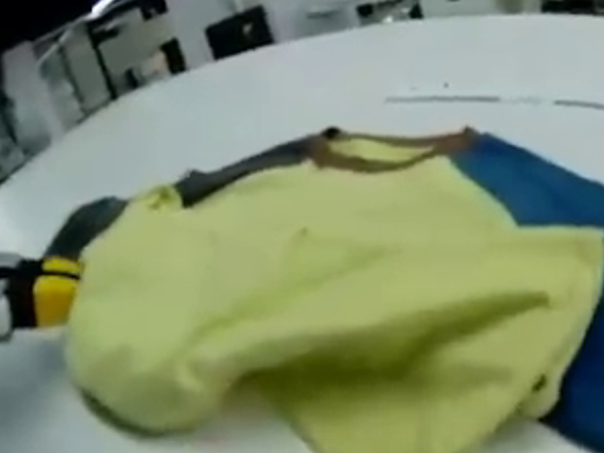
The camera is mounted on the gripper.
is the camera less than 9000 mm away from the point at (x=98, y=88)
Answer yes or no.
yes
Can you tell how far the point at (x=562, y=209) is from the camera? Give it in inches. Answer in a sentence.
Along the camera's viewing axis, the point at (x=562, y=209) is 7.8 in out.
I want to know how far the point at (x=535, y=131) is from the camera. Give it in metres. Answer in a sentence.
Seen from the camera, the point at (x=535, y=131) lies at a depth of 0.288 m.
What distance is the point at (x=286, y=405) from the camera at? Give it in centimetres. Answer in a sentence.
The camera is separated from the point at (x=286, y=405) by 15.9 cm.
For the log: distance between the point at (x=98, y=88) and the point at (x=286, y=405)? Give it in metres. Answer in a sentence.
In the real scene, the point at (x=98, y=88) and the point at (x=286, y=405) are separated by 6.043 m, point to point.
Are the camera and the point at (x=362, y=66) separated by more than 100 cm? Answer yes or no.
no
